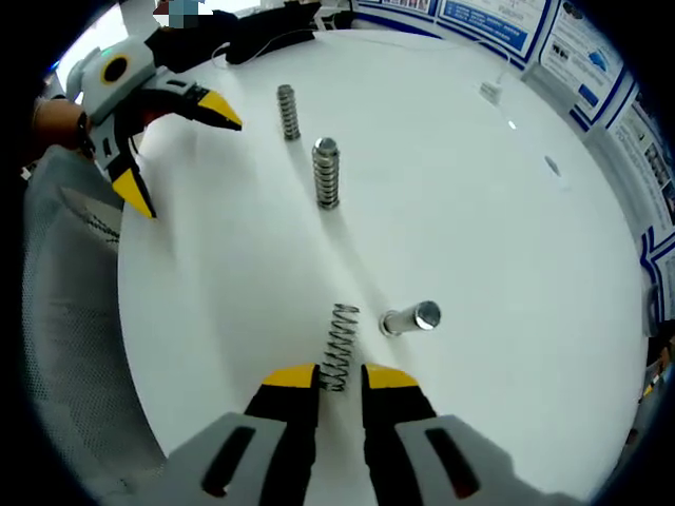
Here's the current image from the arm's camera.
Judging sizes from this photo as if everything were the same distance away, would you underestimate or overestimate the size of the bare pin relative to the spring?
overestimate
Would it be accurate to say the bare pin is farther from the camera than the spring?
no
